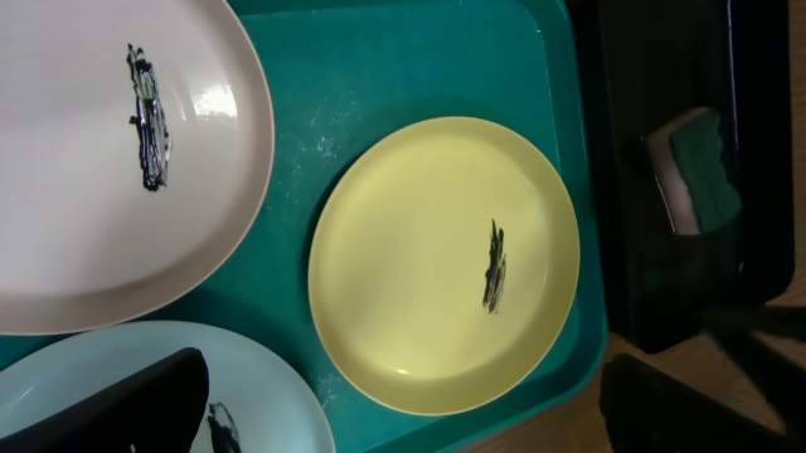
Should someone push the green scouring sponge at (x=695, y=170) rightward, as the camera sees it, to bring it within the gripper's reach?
no
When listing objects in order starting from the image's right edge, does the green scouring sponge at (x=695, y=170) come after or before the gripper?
before
